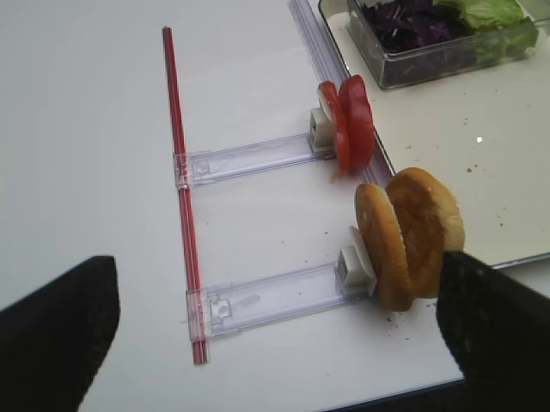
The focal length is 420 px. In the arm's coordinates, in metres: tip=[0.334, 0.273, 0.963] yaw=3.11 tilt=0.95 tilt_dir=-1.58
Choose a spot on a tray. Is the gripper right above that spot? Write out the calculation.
Tray: at (473, 128)
Spot straight below the gripper: (285, 389)
Error right in the picture: about 0.185 m
Error up in the picture: about 0.224 m
Picture right, in the arm's axes = (cos(yaw), sin(yaw)) = (cos(3.11), sin(3.11)) = (-1.000, 0.032)
Picture up, in the arm's axes = (-sin(yaw), cos(yaw)) = (-0.032, -1.000)
Move = error right * picture right + error up * picture up = 0.185 * (-1.000, 0.032) + 0.224 * (-0.032, -1.000) = (-0.192, -0.218) m
Goal = tip + move = (0.334, 0.273) + (-0.192, -0.218) = (0.142, 0.055) m
Length of the move = sqrt((-0.192)^2 + (-0.218)^2) = 0.290 m
Lined up (within 0.02 m)? 0.290 >= 0.02, so no
